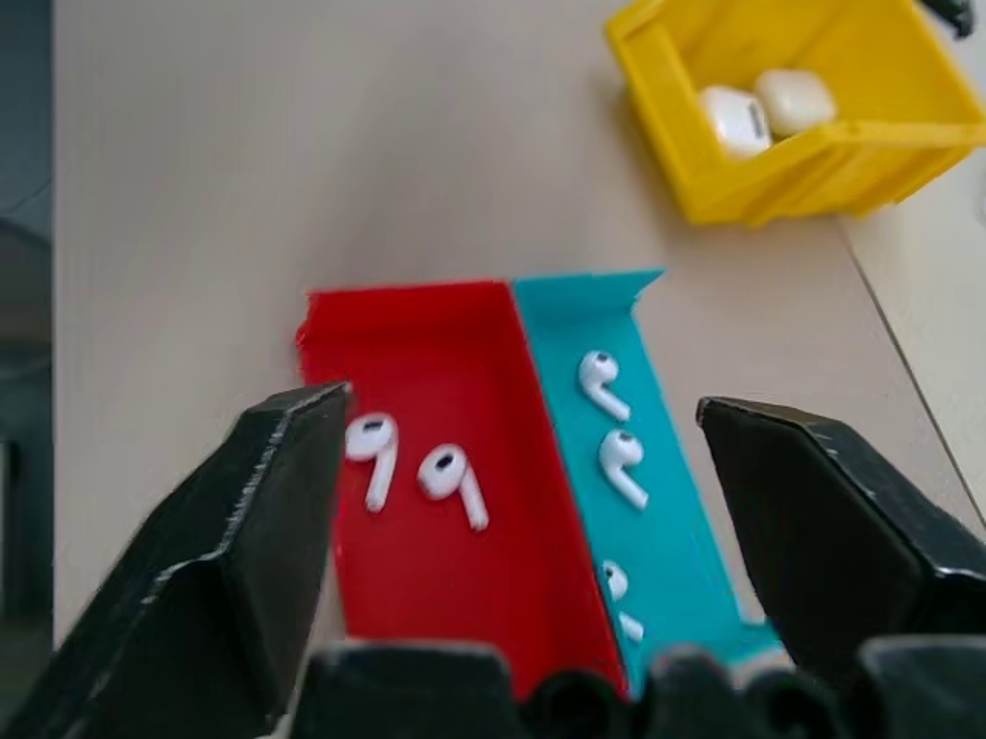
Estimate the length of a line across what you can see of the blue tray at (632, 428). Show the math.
Real span: about 14.7 cm
Opposite edges: (586, 274), (697, 643)
Span in pixels = sqrt((697 - 586)^2 + (643 - 274)^2) = 385 px
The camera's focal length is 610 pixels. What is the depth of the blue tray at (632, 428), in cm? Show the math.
Depth = focal length * real span / span in pixels = 610 * 14.7 / 385 = 23.3 cm
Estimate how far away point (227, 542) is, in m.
0.06
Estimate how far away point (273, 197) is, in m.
0.24
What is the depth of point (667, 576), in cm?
23.3
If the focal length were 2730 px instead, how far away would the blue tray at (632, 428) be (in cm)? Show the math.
Depth = focal length * real span / span in pixels = 2730 * 14.7 / 385 = 104.2 cm
